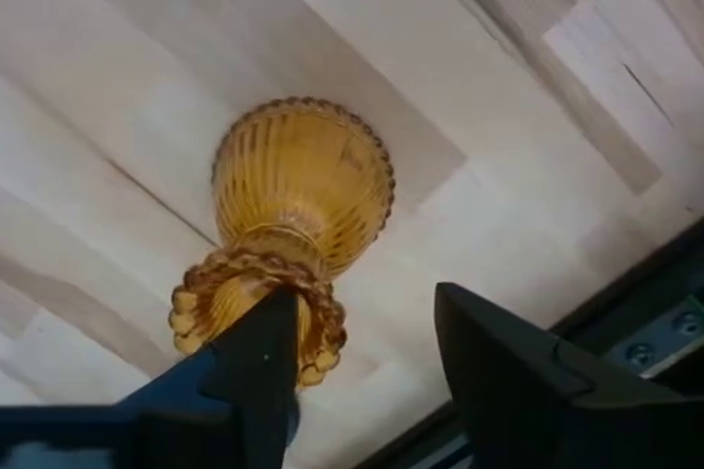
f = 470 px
**Question:** Calculate the end-effector-frame translation, excluding approach, that aligns the gripper with the gold candle stick holder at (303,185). Round it.
**Answer:** Shift 2 cm to the left and 2 cm up.

**Question:** Would the gripper still be short of the gold candle stick holder after advancing 8 cm in the direction it points? Reply YES or NO.
**Answer:** NO

